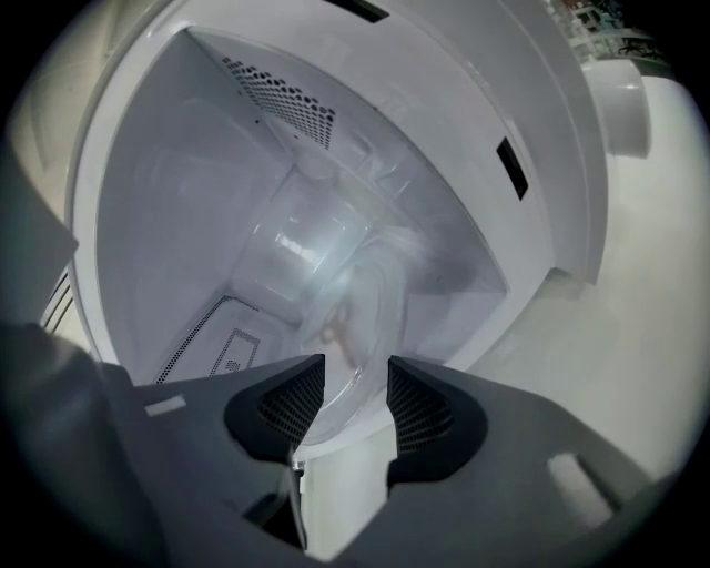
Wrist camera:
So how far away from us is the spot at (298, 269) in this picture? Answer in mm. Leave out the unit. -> 337
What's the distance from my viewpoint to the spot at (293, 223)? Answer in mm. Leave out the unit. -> 301
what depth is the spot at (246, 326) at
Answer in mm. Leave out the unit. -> 282
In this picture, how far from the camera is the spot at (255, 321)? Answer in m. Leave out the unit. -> 0.305
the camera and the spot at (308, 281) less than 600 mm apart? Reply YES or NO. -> YES.
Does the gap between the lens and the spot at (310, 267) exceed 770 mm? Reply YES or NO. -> NO.
